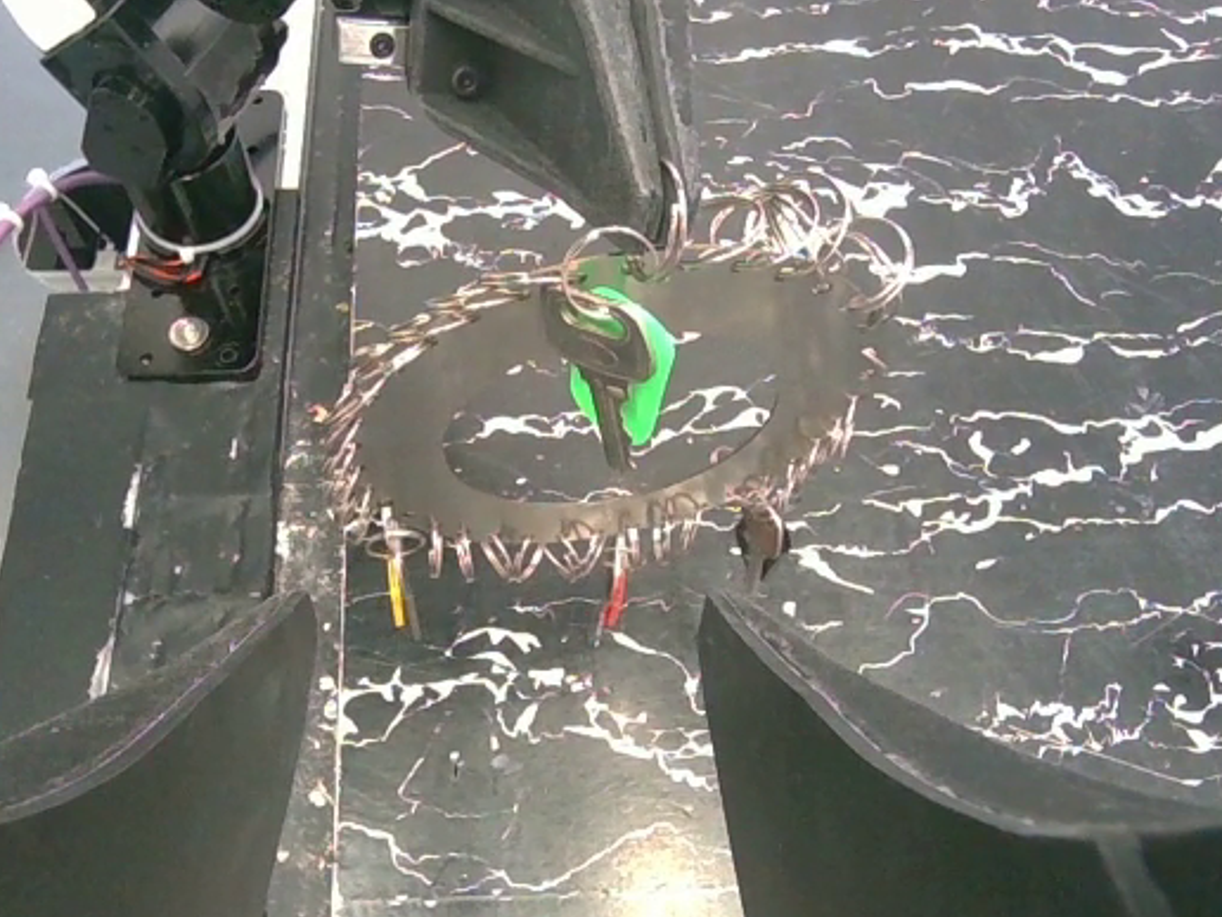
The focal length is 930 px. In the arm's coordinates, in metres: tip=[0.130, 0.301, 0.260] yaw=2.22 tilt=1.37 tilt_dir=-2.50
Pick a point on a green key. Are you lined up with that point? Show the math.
Green key: pixel (647, 394)
Going straight down, the gripper lands at: (495, 847)
Error right in the picture: about 0.029 m
Error up in the picture: about 0.051 m
Picture right, in the arm's axes = (cos(yaw), sin(yaw)) = (cos(2.22), sin(2.22)) = (-0.605, 0.797)
Picture up, in the arm's axes = (-sin(yaw), cos(yaw)) = (-0.797, -0.605)
Move = error right * picture right + error up * picture up = 0.029 * (-0.605, 0.797) + 0.051 * (-0.797, -0.605) = (-0.058, -0.008) m
Goal = tip + move = (0.130, 0.301) + (-0.058, -0.008) = (0.072, 0.293) m
Distance to move = sqrt((-0.058)^2 + (-0.008)^2) = 0.059 m
Lined up (within 0.02 m)? 0.059 >= 0.02, so no
